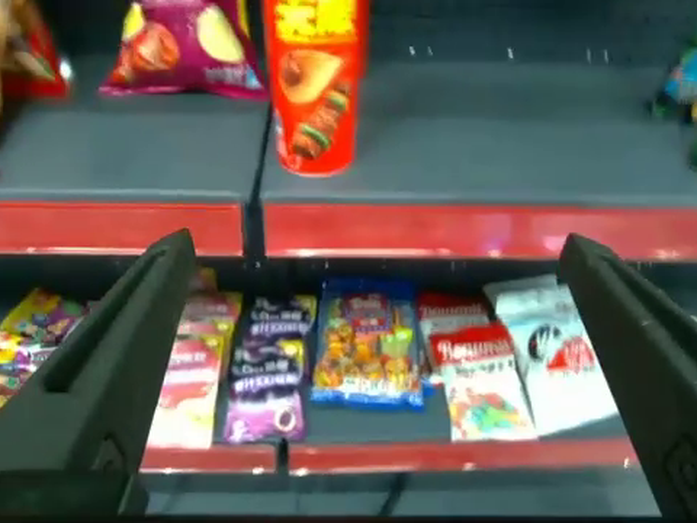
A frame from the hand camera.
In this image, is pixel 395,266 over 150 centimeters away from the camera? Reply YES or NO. NO
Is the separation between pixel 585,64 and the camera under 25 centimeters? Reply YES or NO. NO
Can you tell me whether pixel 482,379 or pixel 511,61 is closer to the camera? pixel 511,61
